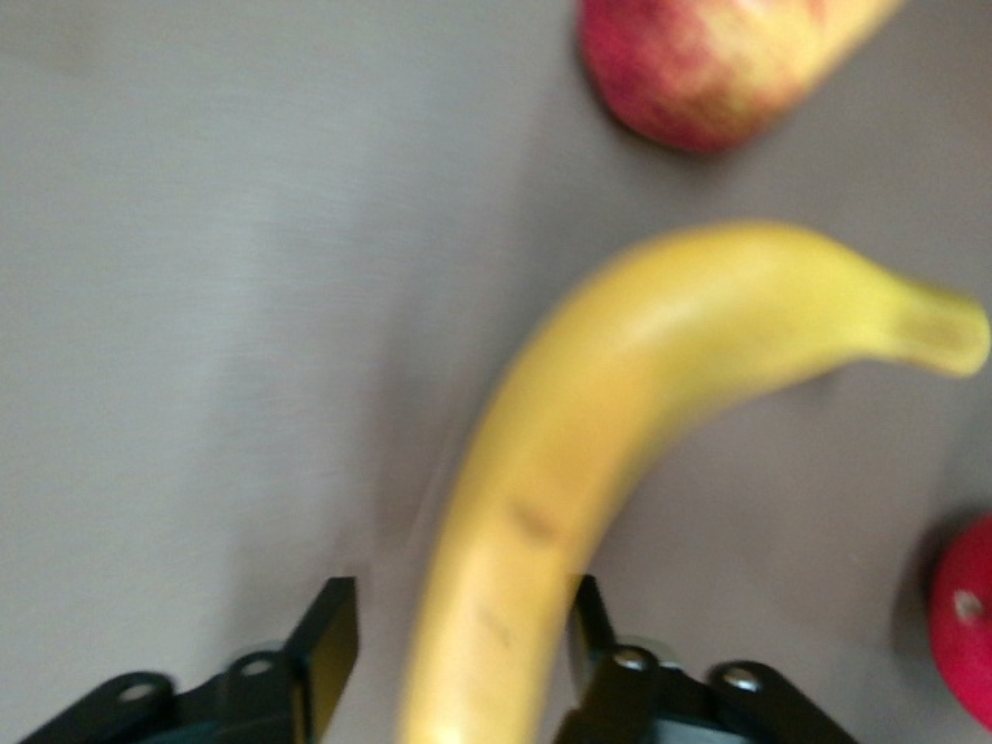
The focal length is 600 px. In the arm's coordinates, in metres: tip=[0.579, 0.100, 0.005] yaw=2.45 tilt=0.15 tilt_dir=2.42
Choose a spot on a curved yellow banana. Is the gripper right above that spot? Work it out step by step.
Curved yellow banana: at (704, 318)
Where the gripper would land: (463, 605)
Gap right in the image ≈ 0.044 m
Gap up in the image ≈ 0.078 m
Image right, in the arm's axes = (cos(yaw), sin(yaw)) = (cos(2.45), sin(2.45)) = (-0.770, 0.638)
Image up, in the arm's axes = (-sin(yaw), cos(yaw)) = (-0.638, -0.770)
Move = gap right · image right + gap up · image up = 0.044 · (-0.770, 0.638) + 0.078 · (-0.638, -0.770) = (-0.084, -0.032) m
New position = tip + move = (0.579, 0.100) + (-0.084, -0.032) = (0.495, 0.068) m
Distance to move = √((-0.084)² + (-0.032)²) = 0.090 m
Lined up (within 0.02 m)? 0.090 ≥ 0.02, so no
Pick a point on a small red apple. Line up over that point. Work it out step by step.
Small red apple: at (963, 580)
Where the gripper would land: (463, 605)
Gap right in the image ≈ 0.154 m
Gap up in the image ≈ -0.004 m
Image right, in the arm's axes = (cos(yaw), sin(yaw)) = (cos(2.45), sin(2.45)) = (-0.770, 0.638)
Image up, in the arm's axes = (-sin(yaw), cos(yaw)) = (-0.638, -0.770)
Move = gap right · image right + gap up · image up = 0.154 · (-0.770, 0.638) + (-0.004) · (-0.638, -0.770) = (-0.116, 0.101) m
New position = tip + move = (0.579, 0.100) + (-0.116, 0.101) = (0.463, 0.201) m
Distance to move = √((-0.116)² + 0.101²) = 0.154 m
Lined up before moving (within 0.02 m)? 0.154 ≥ 0.02, so no
